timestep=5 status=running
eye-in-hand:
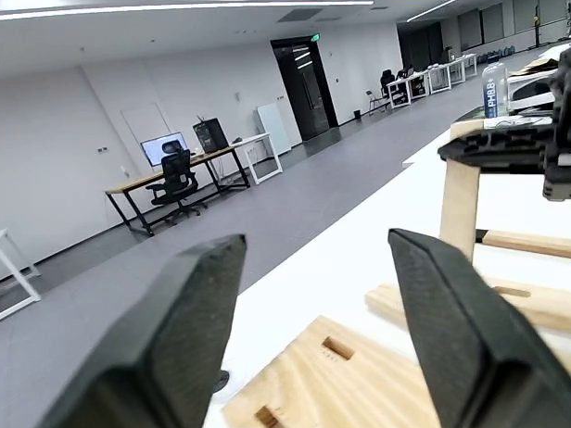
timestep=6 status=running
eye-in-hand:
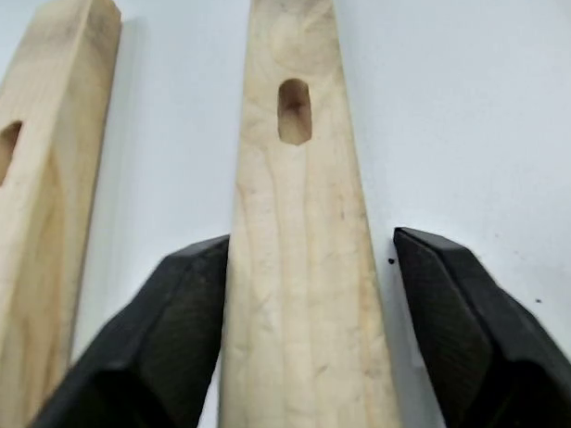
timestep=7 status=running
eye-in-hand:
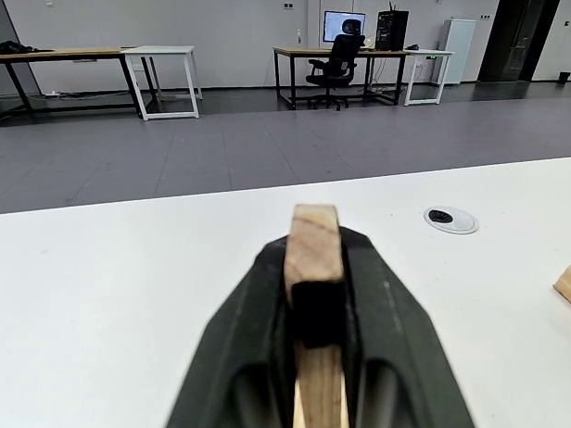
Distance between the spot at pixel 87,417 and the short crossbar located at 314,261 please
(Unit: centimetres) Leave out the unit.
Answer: 18.8
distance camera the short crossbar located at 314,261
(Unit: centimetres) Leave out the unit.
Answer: 6.7
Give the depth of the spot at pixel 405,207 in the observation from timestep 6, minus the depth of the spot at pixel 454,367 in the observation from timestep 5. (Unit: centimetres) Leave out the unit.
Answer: 4.4
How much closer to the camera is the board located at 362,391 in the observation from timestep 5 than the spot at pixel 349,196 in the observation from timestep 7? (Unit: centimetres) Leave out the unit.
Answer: 13.6
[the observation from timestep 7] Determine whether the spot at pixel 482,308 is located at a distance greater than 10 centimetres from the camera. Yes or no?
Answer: Yes
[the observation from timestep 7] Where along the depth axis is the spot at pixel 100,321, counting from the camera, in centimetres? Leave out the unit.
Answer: 21.6
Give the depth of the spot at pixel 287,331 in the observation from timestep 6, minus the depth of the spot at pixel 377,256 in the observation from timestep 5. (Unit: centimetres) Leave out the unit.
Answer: -37.1
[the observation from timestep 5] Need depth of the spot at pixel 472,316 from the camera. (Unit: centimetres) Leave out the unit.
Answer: 5.5
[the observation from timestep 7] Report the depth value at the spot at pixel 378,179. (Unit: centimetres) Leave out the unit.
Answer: 39.5
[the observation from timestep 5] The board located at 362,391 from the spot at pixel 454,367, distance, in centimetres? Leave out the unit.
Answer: 19.5
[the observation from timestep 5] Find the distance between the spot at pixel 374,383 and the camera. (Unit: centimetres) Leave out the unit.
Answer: 22.2
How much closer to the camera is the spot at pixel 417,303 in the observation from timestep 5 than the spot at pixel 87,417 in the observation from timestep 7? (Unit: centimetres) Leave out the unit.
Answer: 8.5
